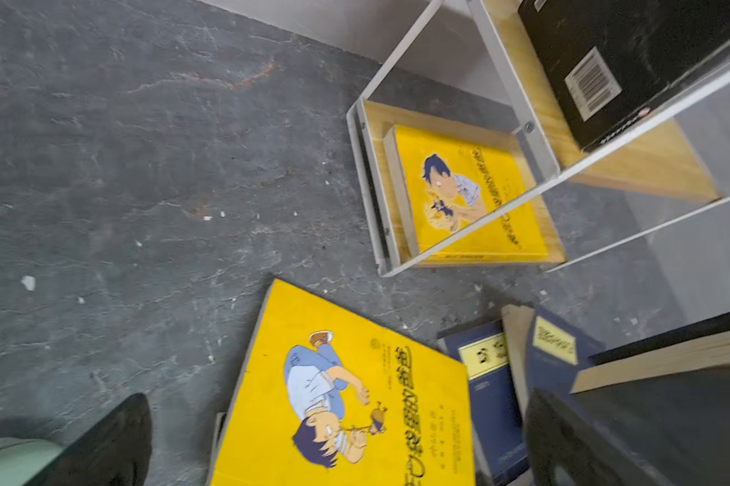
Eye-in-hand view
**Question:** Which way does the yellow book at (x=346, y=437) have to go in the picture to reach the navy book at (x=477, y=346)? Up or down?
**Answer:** up

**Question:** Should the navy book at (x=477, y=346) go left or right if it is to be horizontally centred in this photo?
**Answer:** left

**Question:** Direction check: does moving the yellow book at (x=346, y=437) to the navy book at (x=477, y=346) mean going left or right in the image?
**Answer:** right

